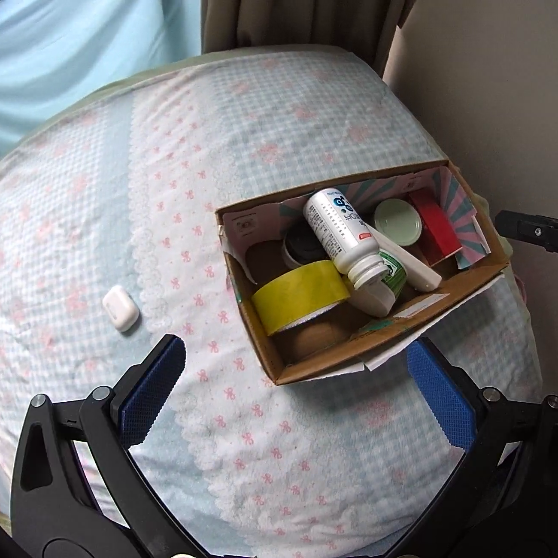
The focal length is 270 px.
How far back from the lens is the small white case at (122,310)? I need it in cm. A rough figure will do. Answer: 28 centimetres
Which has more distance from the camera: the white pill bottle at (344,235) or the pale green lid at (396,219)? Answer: the pale green lid
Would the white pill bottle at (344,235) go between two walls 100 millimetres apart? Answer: yes
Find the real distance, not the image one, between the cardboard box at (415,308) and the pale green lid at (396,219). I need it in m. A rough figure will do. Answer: 0.12 metres
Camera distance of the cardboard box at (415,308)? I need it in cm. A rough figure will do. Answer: 27 centimetres
